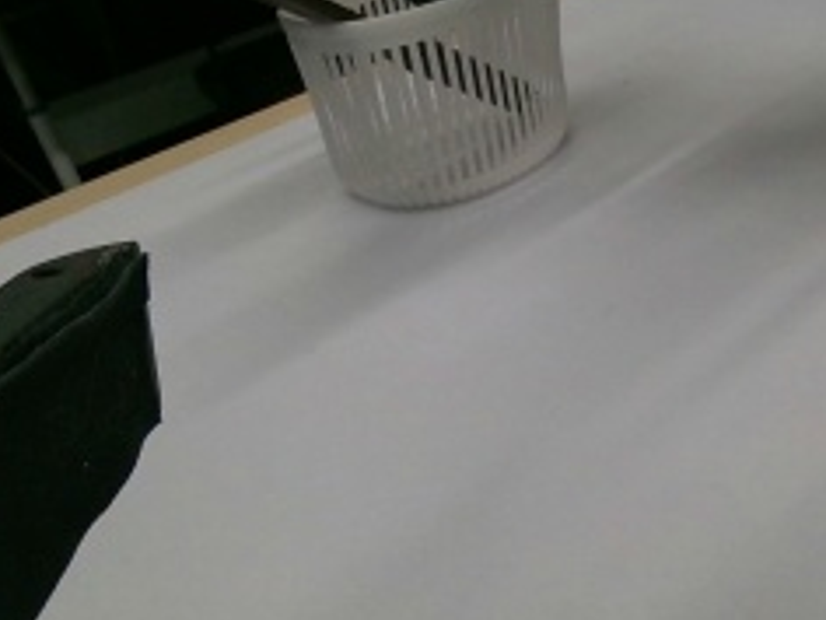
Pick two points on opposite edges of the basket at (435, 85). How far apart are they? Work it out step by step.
Physical size ≈ 12.2 cm
Edge pixels: (293, 43), (559, 23)
Apparent size = √((559 − 293)² + (43 − 23)²) = 267 px
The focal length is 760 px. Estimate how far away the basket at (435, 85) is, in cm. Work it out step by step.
Distance from the camera = focal length × physical size ÷ apparent size = 760 × 12.2 ÷ 267 = 34.7 cm
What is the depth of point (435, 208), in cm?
36.3
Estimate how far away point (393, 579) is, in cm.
19.8
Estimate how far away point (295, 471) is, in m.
0.236
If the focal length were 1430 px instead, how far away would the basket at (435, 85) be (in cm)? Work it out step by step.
Distance from the camera = focal length × physical size ÷ apparent size = 1430 × 12.2 ÷ 267 = 65.3 cm
